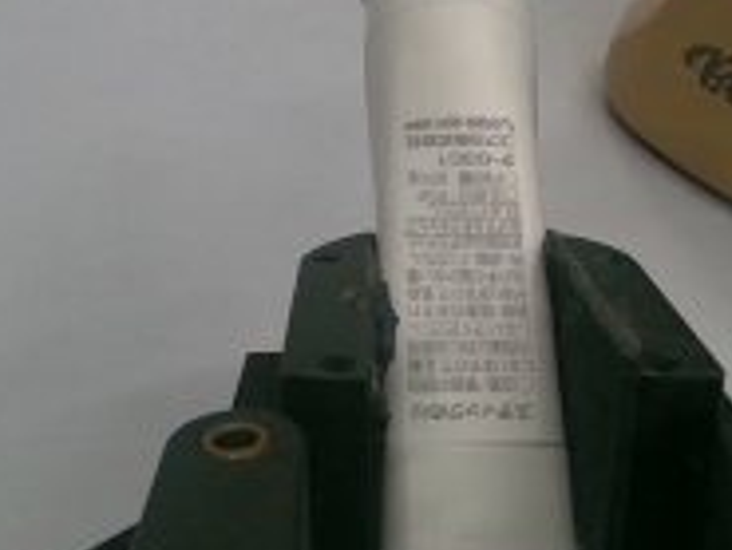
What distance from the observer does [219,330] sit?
0.579 feet

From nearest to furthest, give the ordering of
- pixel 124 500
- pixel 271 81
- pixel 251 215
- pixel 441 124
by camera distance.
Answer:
pixel 441 124, pixel 124 500, pixel 251 215, pixel 271 81

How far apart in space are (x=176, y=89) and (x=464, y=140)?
0.464 ft

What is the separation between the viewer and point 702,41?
210mm

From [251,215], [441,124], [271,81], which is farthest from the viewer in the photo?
[271,81]

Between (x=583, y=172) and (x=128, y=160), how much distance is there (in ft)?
0.382

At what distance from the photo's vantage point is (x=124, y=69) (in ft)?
0.720

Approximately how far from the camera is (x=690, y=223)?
224 mm

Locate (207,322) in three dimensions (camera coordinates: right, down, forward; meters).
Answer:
(-0.032, 0.010, 0.177)

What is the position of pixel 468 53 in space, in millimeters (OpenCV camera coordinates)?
(12, -25, 99)

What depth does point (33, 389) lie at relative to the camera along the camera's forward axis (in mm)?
160

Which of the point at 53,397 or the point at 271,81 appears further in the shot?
the point at 271,81

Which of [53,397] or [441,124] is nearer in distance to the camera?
[441,124]

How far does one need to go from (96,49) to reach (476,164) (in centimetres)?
15.9

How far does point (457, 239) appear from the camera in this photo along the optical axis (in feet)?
0.298

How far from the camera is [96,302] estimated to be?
0.175m

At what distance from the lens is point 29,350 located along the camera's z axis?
16.5 cm

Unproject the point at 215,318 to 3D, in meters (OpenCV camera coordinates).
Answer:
(-0.031, 0.009, 0.178)

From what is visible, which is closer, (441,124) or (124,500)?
(441,124)

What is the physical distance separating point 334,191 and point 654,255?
81 mm

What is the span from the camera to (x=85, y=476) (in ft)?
0.497

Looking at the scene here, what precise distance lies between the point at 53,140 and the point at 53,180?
1.2 cm

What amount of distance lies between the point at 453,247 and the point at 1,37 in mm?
172
